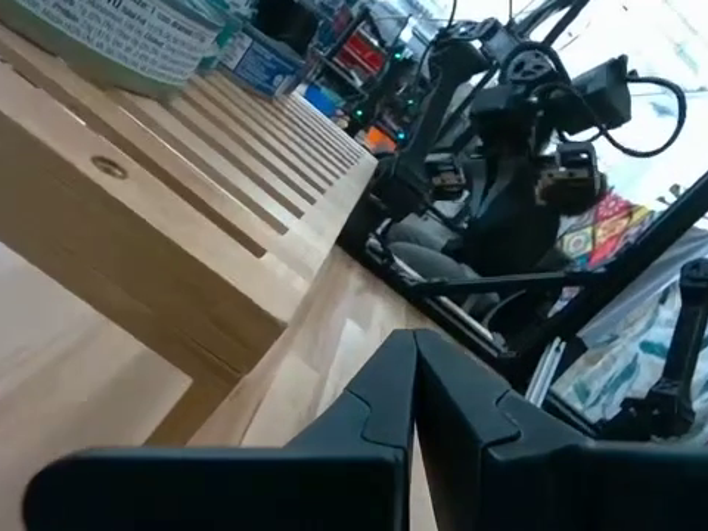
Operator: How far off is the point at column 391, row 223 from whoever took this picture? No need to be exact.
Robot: approx. 0.78 m
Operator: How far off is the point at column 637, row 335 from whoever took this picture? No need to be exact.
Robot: approx. 3.00 m
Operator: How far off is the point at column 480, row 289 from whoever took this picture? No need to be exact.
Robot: approx. 0.77 m
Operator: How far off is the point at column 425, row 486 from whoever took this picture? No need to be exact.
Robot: approx. 0.41 m
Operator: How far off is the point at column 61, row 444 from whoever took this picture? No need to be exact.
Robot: approx. 0.24 m
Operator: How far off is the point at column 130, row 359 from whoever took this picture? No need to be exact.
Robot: approx. 0.31 m
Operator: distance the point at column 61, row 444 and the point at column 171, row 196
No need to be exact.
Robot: approx. 0.18 m
